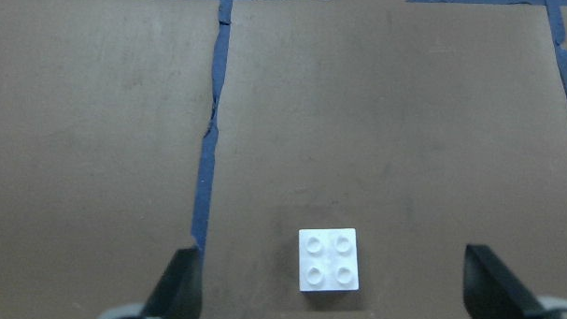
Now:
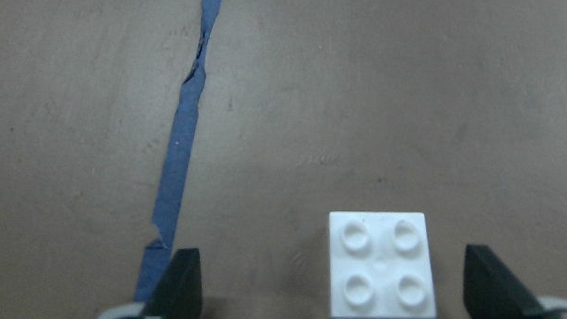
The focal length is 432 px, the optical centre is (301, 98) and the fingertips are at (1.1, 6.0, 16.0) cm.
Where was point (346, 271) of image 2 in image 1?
[308, 265]
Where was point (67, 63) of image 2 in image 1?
[122, 125]
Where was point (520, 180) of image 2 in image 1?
[421, 200]
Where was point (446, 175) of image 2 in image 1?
[375, 199]
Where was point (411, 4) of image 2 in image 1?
[359, 71]
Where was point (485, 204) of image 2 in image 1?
[398, 218]
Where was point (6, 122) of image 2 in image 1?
[87, 169]
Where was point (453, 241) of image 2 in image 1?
[376, 241]
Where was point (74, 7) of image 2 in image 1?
[120, 80]
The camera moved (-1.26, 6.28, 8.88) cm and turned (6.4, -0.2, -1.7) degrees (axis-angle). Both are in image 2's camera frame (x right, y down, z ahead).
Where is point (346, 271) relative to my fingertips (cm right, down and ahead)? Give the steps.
Match in image 1: (308, 265)
Lens distortion: small
Corrected for the turn = (308, 265) rotated by (-6.4, 0.2, 1.7) degrees = (304, 323)
Shift in y = 323 - 271 = 52 px
Pixels from centre = 323 - 98 = 225 px
Depth = (focal length * move down - pixels from centre * move ahead) / shift = (432 * 6.28 - 225 * 8.88) / 52 = (2712.96 - 1998) / 52 = 714.96 / 52 = 13.7 cm
Right of the camera = (x - centre x) * depth / focal length = (346 - 301) * 13.7 / 432 = 1.4 cm
Down from the camera = (y - centre y) * depth / focal length = (271 - 98) * 13.7 / 432 = 5.5 cm
Offset = (right, down, depth) - fingertips = (1.4, 5.5, 13.7) - (1.1, 6.0, 16.0) = (0.3, -0.5, -2.3) cm
Would closing now pinch that exact spot? yes
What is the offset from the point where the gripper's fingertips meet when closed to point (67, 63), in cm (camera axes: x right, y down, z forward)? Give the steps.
Match in image 1: (122, 125)
Lens distortion: small
Corrected for the turn = (122, 125) rotated by (-6.4, 0.2, 1.7) degrees = (120, 169)
Shift in y = 169 - 63 = 106 px
Pixels from centre = 169 - 98 = 71 px
Depth = (focal length * move down - pixels from centre * move ahead) / shift = (432 * 6.28 - 71 * 8.88) / 106 = (2712.96 - 630.48) / 106 = 2082.48 / 106 = 19.6 cm
Right of the camera = (x - centre x) * depth / focal length = (67 - 301) * 19.6 / 432 = -10.6 cm
Down from the camera = (y - centre y) * depth / focal length = (63 - 98) * 19.6 / 432 = -1.6 cm
Offset = (right, down, depth) - fingertips = (-10.6, -1.6, 19.6) - (1.1, 6.0, 16.0) = (-11.7, -7.6, 3.6) cm
Would closing now pinch that exact spot? no
